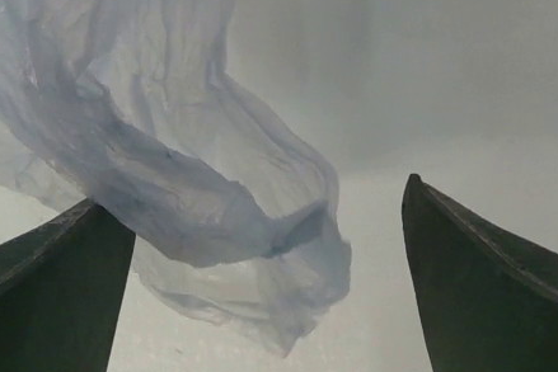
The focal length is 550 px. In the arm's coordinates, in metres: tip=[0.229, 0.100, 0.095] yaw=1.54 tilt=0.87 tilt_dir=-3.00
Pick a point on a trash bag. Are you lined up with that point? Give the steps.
Trash bag: at (239, 224)
Where the gripper would land if lowered vertically: (311, 165)
Offset right in the image ~ -0.007 m
Offset up in the image ~ -0.007 m
Image right, in the arm's axes = (cos(yaw), sin(yaw)) = (cos(1.54), sin(1.54)) = (0.031, 1.000)
Image up, in the arm's axes = (-sin(yaw), cos(yaw)) = (-1.000, 0.031)
Move = offset right * image right + offset up * image up = -0.007 * (0.031, 1.000) + (-0.007) * (-1.000, 0.031) = (0.007, -0.007) m
New position = tip + move = (0.229, 0.100) + (0.007, -0.007) = (0.236, 0.093) m
Distance to move = sqrt(0.007**2 + (-0.007)**2) = 0.010 m
Lined up (within 0.02 m)? 0.010 < 0.02, so yes
